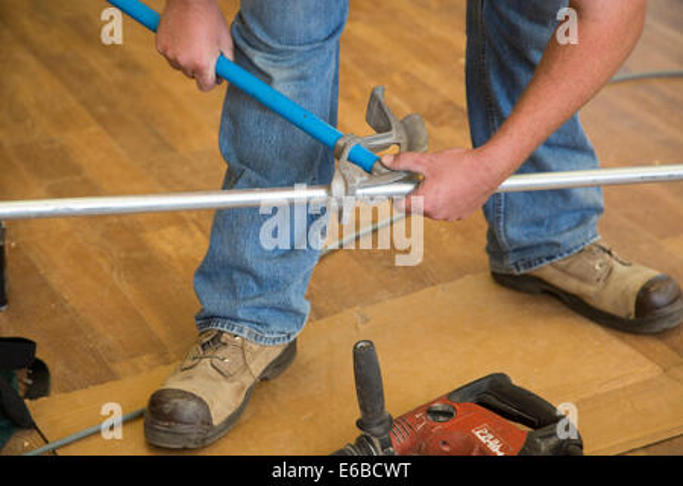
I need to know if the work boot at (211, 389) is closer than 8 feet to the camera. Answer yes or no. Answer: yes
I need to know if the black tool handle at (371, 391) is closer than 13 feet to the camera. Answer yes or no. Answer: yes
I need to know if the tool handle at (507, 401) is closer than 3.4 feet to the camera. Answer yes or no. Answer: no
I need to know if the boot sole at (216, 432) is closer than 20 feet to the camera. Answer yes or no. Answer: yes
I need to know if the red power tool is closer than 10 feet to the camera. Answer yes or no. Answer: yes
I need to know if the spot at (492, 50) is closer than 4.8 feet to the camera. Answer yes or no. Answer: no
quick check: the spot at (536, 91) or the spot at (531, 20) closer to cam? Answer: the spot at (536, 91)
I'd like to know the distance between the boot sole at (216, 432) and the tool handle at (507, 401). Answer: 1.3 feet
